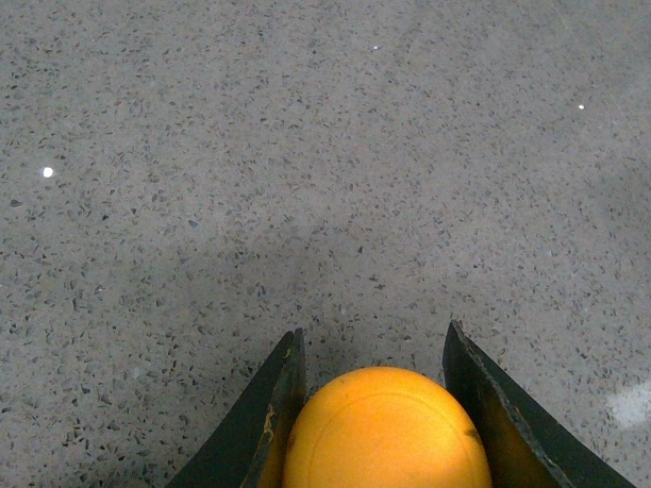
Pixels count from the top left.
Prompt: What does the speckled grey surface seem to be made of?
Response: It seems to be made of polished concrete or a similar speckled stone.

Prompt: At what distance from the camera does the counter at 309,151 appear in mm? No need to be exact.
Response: 196 mm

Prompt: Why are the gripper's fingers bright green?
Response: They aren't green; the gripper's fingers are black.

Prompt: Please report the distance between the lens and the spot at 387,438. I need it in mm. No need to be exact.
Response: 74 mm

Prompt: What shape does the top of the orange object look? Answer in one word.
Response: Round

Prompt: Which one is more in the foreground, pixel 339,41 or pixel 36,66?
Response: Pixel 36,66

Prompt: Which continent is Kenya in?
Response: Kenya is in Africa.

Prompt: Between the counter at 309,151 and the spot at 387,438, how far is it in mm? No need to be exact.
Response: 146 mm

